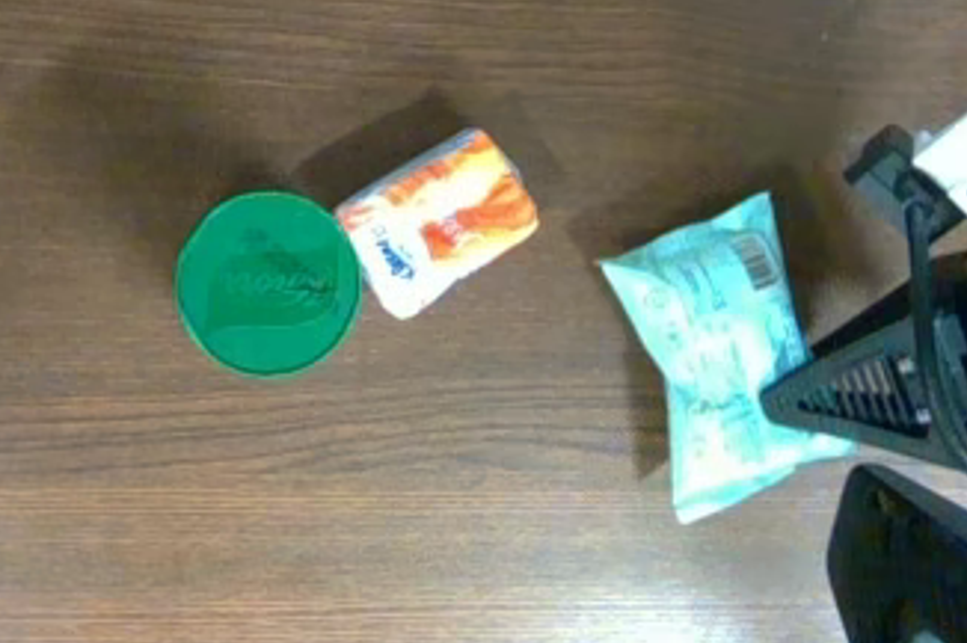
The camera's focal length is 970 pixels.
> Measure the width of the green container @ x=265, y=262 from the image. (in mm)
Roughly 64 millimeters.
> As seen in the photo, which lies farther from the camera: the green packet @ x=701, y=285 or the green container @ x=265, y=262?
Looks like the green packet.
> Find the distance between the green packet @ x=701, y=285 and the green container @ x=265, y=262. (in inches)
About 8 inches apart.
